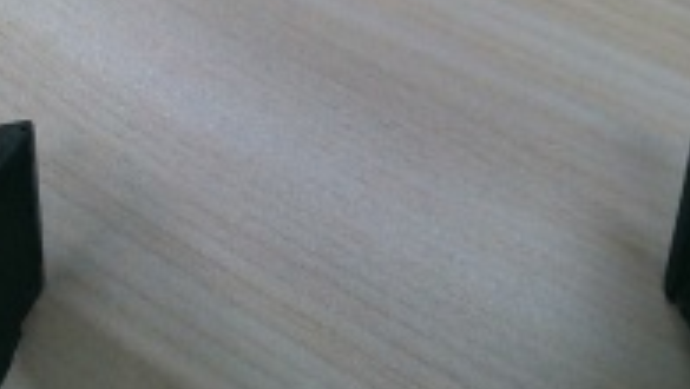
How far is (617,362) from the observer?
105mm

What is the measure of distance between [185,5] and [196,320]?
5.0 centimetres

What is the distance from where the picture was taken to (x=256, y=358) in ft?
0.332

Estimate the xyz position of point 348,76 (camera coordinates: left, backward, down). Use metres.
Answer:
(0.000, -0.117, -0.018)

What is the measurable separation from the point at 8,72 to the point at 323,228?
0.054 metres

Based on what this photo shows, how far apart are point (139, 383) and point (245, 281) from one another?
0.019m

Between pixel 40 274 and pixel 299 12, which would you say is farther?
pixel 299 12

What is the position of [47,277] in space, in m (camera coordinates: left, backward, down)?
(0.040, -0.103, 0.011)

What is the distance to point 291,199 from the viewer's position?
10.9cm

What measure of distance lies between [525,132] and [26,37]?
0.078 metres

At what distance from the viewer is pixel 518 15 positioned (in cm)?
12.4

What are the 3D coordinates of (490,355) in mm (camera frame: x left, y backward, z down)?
(-18, -104, 20)

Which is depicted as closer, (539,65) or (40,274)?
(40,274)

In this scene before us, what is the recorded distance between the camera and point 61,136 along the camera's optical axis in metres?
0.110

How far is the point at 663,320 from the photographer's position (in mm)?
107

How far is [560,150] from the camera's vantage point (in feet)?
0.379

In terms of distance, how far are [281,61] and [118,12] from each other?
2.8cm

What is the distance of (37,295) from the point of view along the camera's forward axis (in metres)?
0.099

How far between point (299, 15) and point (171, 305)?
50mm

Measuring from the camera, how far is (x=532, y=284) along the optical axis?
0.354ft
